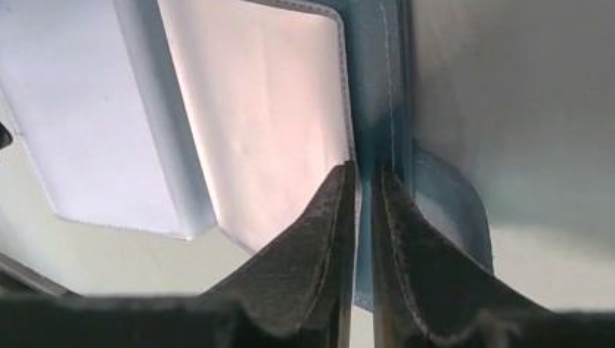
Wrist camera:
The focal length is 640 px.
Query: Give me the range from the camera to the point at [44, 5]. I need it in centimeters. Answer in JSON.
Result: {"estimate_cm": 17.0}
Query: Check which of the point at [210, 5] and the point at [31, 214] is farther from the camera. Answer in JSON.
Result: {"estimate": "point at [31, 214]"}
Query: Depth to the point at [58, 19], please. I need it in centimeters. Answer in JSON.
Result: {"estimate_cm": 17.1}
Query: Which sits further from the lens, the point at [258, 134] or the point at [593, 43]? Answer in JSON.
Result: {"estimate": "point at [258, 134]"}
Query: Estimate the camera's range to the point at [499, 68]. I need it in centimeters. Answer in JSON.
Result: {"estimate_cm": 11.6}
